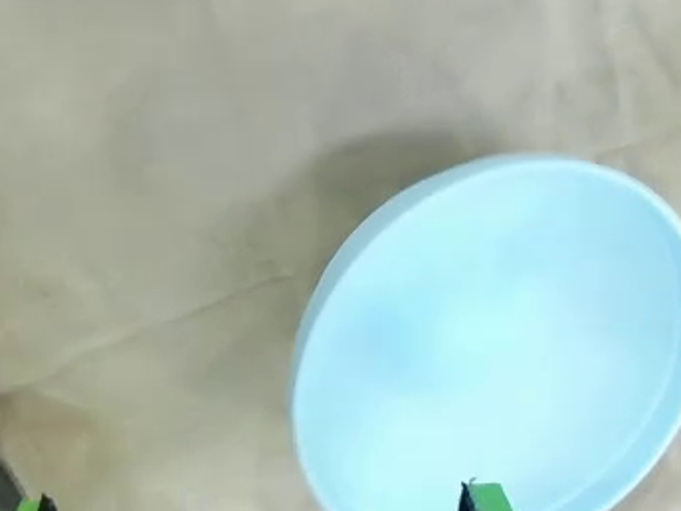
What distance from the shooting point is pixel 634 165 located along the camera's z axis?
21.5 cm

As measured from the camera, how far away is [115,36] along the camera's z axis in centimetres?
17.2

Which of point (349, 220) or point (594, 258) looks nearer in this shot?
point (594, 258)

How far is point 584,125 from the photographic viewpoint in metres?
0.21

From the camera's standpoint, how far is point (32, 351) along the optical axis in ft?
0.63

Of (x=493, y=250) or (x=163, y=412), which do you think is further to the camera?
(x=163, y=412)

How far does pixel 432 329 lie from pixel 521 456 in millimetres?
51

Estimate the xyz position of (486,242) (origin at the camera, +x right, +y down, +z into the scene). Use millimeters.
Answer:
(36, -3, 175)

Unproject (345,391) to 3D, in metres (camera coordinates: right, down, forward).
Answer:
(0.001, 0.033, 0.174)

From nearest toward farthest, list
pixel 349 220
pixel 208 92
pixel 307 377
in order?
pixel 307 377, pixel 208 92, pixel 349 220

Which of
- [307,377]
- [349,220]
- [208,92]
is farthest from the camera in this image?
[349,220]

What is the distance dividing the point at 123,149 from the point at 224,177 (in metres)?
0.03

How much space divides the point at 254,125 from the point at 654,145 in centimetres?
12.6

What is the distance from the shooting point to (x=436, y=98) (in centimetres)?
19.6

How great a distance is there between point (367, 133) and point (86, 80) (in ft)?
0.25

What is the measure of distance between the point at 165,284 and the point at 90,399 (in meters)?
0.04

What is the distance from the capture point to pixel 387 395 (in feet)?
0.60

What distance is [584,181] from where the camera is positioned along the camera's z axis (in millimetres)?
163

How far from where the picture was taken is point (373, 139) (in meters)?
0.20

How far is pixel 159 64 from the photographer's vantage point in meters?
0.18

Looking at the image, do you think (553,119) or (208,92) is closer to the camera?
(208,92)

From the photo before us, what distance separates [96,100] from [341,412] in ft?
0.33

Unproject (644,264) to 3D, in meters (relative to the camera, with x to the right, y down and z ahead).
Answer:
(0.079, 0.002, 0.175)
